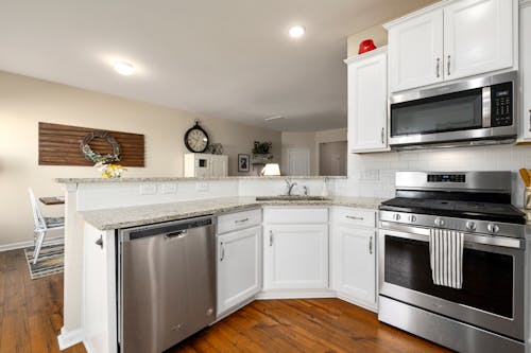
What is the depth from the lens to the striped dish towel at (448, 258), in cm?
152.8
